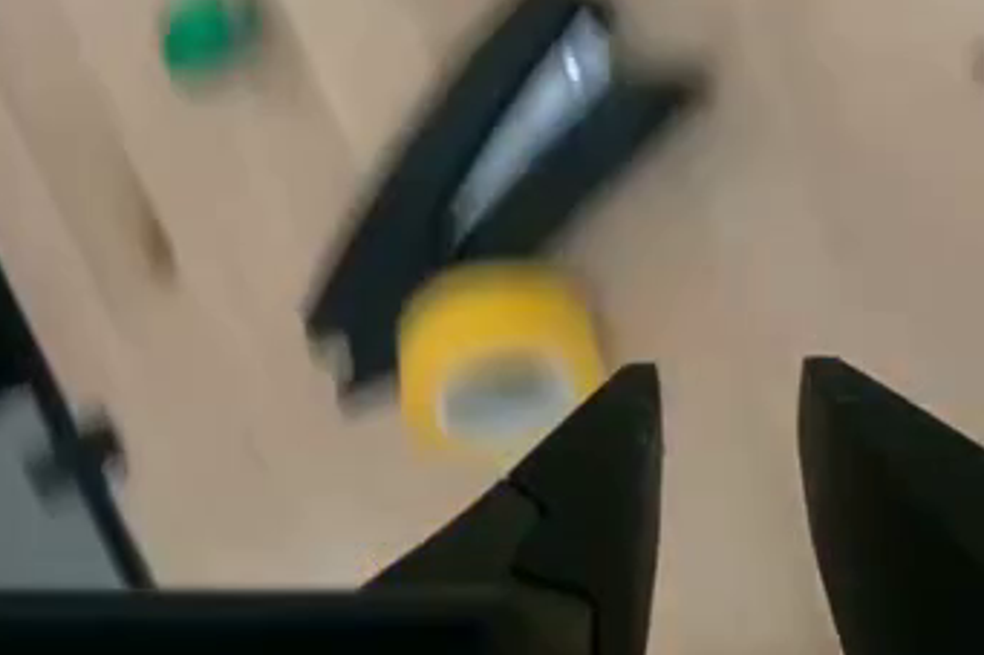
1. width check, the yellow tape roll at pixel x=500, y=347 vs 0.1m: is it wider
Nope
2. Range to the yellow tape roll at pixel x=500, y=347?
Roughly 0.265m
